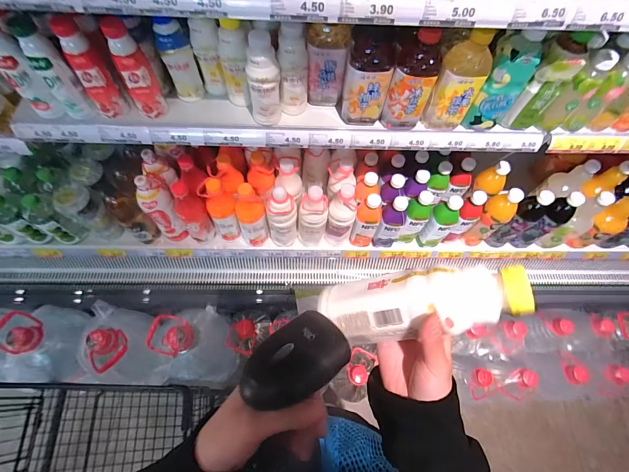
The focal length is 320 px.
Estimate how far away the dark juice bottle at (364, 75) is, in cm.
67.8
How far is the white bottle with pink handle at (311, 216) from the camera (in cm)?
101.7
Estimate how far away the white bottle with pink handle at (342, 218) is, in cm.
101.5
